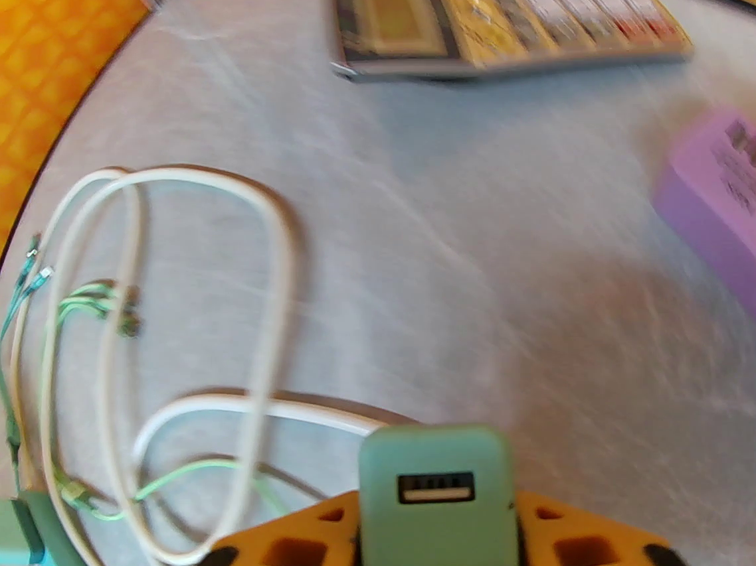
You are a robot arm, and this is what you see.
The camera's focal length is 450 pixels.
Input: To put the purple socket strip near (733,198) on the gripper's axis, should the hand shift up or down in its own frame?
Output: Up.
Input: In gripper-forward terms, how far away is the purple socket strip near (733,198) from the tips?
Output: About 6.9 centimeters.
